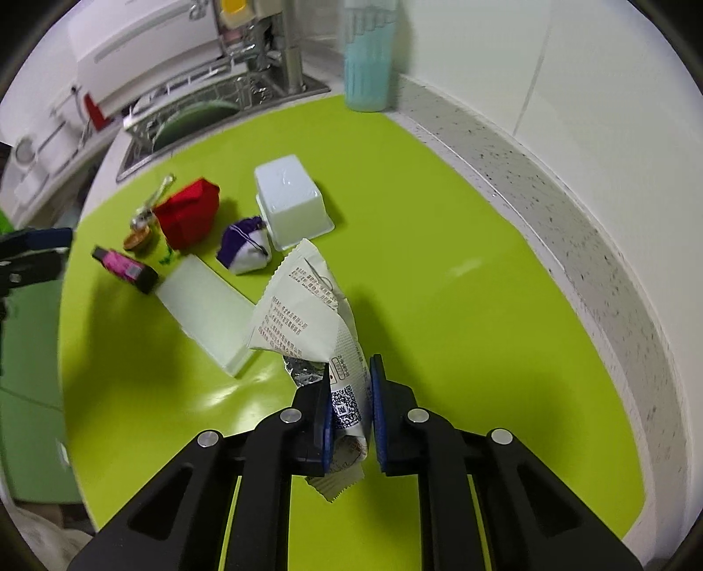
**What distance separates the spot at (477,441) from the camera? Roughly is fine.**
0.07 m

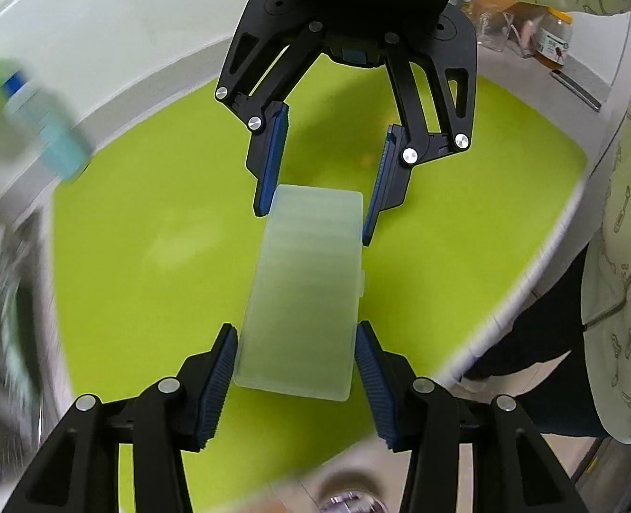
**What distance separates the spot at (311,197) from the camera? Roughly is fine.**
0.15 m

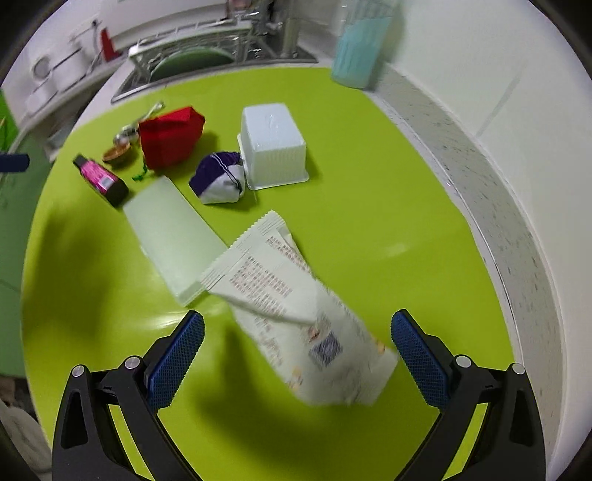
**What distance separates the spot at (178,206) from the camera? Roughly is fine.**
0.16 m

